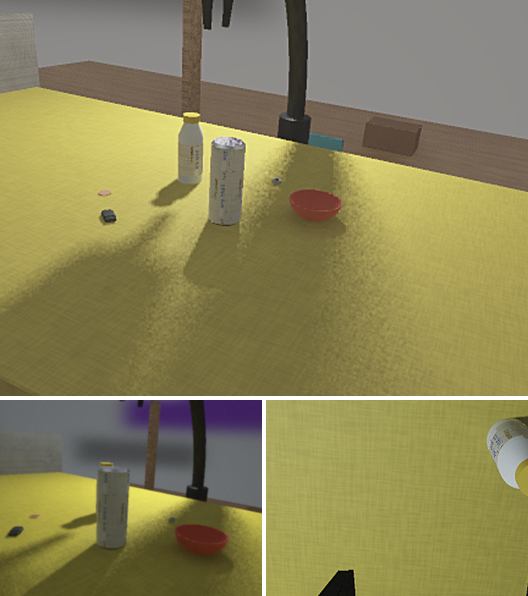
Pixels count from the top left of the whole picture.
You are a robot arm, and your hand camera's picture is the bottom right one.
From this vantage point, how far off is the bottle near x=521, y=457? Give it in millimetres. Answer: Maybe 301 millimetres.
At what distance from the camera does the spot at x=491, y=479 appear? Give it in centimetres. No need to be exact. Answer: That's 42 centimetres.
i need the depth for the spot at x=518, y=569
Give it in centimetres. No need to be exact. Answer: Depth: 47 centimetres.
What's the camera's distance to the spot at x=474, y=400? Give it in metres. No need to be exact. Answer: Somewhere near 0.39 metres.
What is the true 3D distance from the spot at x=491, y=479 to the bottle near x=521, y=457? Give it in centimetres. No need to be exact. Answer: I get 12 centimetres.
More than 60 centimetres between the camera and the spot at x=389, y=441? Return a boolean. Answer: false
